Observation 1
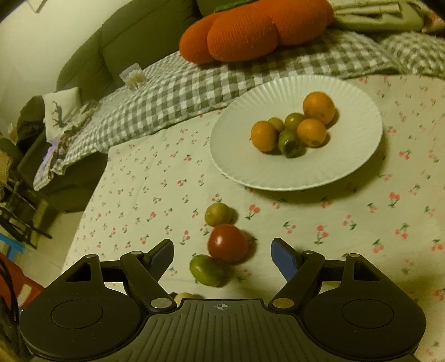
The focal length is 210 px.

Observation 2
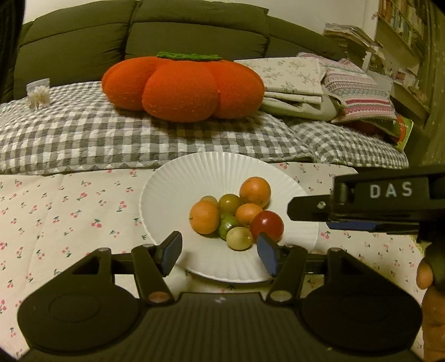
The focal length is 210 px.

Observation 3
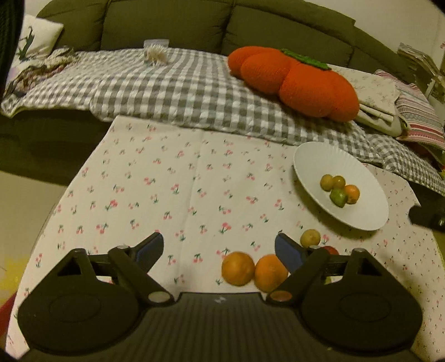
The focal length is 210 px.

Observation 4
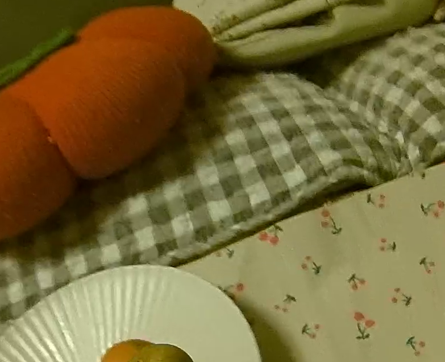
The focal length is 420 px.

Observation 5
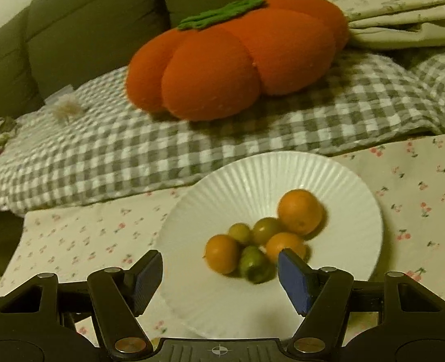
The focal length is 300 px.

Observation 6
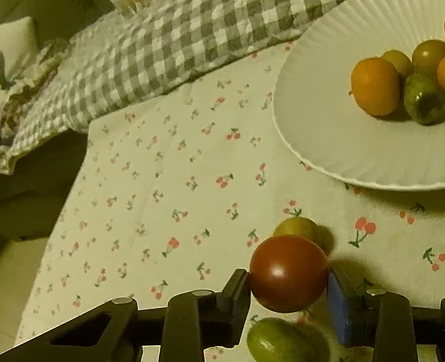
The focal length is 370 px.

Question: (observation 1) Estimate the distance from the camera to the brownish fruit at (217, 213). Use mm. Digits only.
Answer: 214

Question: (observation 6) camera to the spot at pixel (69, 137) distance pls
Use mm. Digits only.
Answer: 600

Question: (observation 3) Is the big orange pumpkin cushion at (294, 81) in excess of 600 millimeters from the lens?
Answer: Nope.

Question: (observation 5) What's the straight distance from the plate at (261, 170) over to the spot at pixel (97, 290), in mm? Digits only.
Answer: 273

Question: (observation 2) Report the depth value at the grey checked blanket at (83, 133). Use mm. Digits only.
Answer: 291

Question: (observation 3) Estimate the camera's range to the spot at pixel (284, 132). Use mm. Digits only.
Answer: 407

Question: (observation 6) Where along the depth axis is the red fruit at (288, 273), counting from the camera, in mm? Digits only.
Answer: 131

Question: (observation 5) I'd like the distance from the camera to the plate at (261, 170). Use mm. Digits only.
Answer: 337

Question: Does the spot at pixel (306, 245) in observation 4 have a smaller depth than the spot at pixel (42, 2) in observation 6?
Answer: Yep.

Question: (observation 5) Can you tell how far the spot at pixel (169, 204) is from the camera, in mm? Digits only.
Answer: 397

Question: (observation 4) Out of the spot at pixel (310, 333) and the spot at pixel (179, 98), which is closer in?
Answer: spot at pixel (310, 333)

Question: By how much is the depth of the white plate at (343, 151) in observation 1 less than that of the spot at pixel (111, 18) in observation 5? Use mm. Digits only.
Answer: 610

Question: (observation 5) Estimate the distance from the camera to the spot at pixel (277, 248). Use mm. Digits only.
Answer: 257

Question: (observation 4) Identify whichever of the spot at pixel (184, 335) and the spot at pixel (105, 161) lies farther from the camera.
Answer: spot at pixel (105, 161)

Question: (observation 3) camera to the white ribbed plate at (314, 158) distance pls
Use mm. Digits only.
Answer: 365

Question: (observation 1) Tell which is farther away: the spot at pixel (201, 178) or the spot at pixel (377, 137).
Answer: spot at pixel (201, 178)

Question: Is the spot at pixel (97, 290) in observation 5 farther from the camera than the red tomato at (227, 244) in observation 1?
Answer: Nope.

